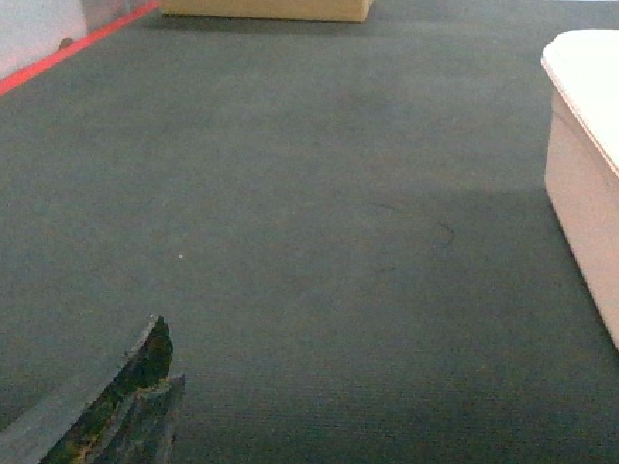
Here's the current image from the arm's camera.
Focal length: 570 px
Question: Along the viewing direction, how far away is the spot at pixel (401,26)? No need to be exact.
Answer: 119 cm

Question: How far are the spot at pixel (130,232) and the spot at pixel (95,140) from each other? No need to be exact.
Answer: 24 cm

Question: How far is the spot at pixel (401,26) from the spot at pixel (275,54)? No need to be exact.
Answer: 33 cm

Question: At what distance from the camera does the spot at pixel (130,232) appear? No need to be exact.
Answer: 54 cm

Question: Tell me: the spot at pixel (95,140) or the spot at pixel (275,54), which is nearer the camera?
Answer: the spot at pixel (95,140)

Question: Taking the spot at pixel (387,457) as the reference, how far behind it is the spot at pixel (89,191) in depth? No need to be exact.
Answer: 25 cm

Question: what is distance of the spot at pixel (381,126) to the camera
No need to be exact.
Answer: 73 cm

